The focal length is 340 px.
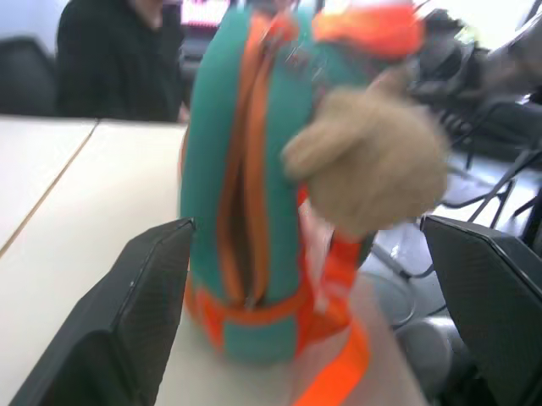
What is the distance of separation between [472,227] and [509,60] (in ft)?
0.981

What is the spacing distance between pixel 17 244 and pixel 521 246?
41.3 cm

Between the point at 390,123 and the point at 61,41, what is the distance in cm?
96.6

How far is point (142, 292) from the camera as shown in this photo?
64 mm

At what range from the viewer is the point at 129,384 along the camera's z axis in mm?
61

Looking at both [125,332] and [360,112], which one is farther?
[360,112]

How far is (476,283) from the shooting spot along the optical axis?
76mm

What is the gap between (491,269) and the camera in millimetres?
71

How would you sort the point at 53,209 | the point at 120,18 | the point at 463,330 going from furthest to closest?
the point at 120,18 > the point at 53,209 > the point at 463,330

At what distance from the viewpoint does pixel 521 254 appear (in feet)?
0.228

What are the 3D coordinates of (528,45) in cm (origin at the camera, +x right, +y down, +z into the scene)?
(21.9, -13.6, 28.0)

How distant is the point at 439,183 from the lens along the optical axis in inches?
5.37

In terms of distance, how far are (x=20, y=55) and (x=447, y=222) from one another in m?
1.088

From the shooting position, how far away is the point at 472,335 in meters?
0.076

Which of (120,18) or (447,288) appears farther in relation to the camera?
(120,18)

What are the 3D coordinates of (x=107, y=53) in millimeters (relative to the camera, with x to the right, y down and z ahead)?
(-411, -379, 829)

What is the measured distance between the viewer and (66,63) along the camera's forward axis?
0.823 metres
